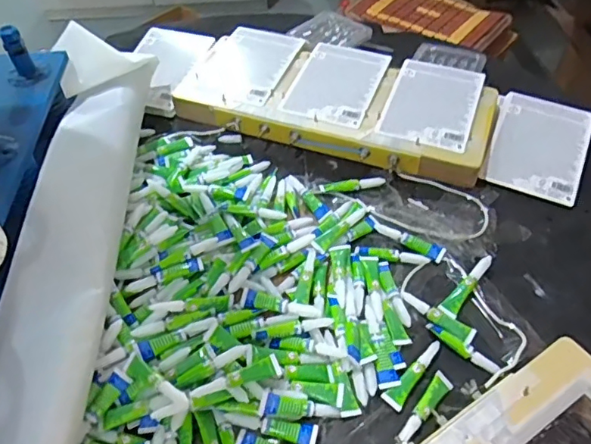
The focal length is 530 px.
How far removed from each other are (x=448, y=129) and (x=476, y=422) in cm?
36.6

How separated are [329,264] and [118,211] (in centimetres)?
23.4

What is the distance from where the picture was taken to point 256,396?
0.478 meters

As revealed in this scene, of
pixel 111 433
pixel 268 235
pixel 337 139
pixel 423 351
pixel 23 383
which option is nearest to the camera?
pixel 23 383

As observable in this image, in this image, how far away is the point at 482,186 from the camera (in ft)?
2.144

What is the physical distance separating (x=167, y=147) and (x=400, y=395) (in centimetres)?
43.1

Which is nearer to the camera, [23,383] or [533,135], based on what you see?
[23,383]

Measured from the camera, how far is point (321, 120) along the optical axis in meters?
0.695

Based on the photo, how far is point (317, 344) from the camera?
51.1 centimetres

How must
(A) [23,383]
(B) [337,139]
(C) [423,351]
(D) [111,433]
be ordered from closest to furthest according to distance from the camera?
(A) [23,383] < (D) [111,433] < (C) [423,351] < (B) [337,139]

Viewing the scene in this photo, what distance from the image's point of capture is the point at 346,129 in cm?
67.9

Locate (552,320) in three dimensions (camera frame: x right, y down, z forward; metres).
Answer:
(0.264, 0.101, 0.546)

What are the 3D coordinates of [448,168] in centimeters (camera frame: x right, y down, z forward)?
(18.8, -6.5, 65.0)

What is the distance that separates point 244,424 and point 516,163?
1.500 feet

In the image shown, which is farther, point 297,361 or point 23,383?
point 297,361

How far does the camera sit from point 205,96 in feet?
2.414

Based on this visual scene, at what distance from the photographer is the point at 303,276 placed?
0.552 metres

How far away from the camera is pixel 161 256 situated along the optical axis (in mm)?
578

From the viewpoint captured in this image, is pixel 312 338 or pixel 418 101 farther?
pixel 418 101

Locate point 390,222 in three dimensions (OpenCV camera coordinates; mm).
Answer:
(112, 0, 627)

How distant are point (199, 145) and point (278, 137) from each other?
0.109 metres

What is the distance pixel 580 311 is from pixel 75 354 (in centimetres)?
50.1

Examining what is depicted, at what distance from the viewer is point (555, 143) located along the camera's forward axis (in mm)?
682
